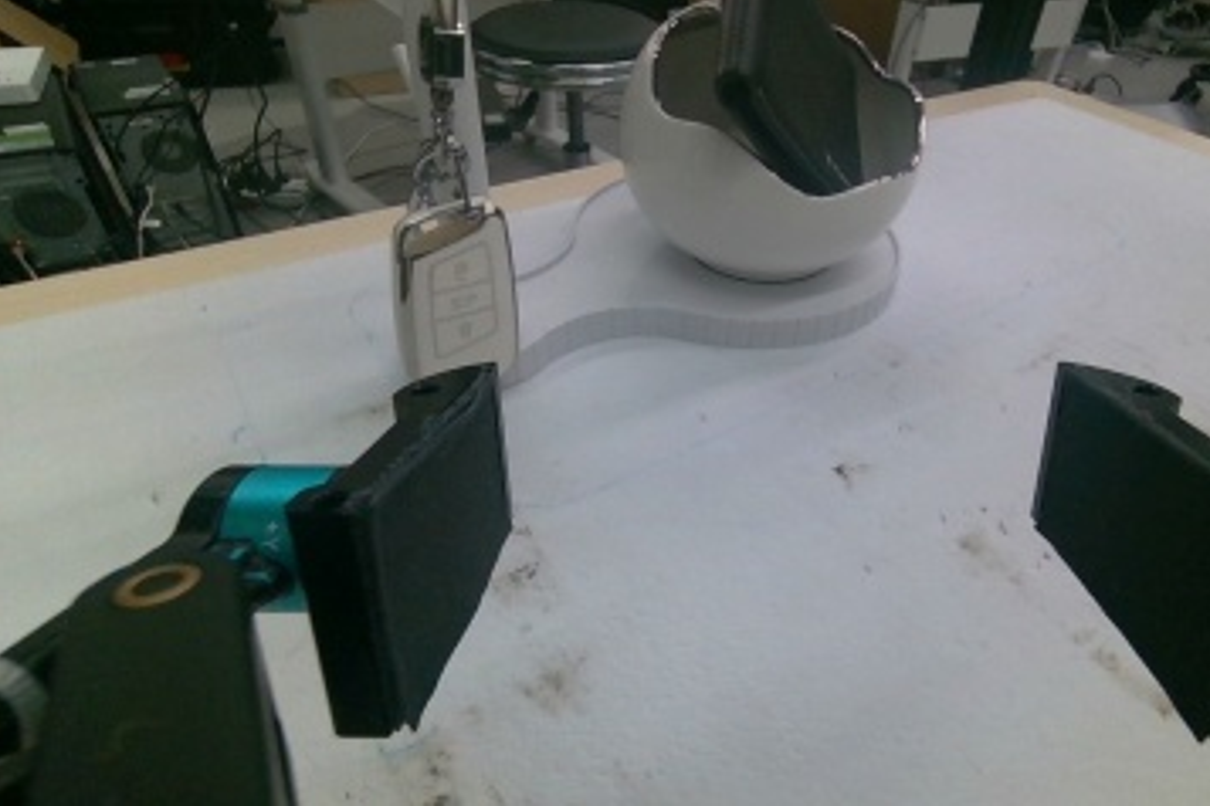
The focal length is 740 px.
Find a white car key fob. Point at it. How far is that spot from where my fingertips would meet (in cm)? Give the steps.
Where the fingertips would meet: at (771, 448), depth ≈ 11.4 cm
White car key fob: at (455, 313), depth ≈ 26.7 cm
Ahead = object depth - fingertip depth = 26.7 - 11.4 = 15.3 cm
Right of the fingertips ≈ -10.2 cm
Down from the fingertips ≈ -3.9 cm
Total distance = √(ahead² + right² + down²) = √(15.3² + (-10.2)² + (-3.9)²) = 18.8 cm
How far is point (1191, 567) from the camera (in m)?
0.076
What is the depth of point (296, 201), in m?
1.672
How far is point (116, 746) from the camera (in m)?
0.047
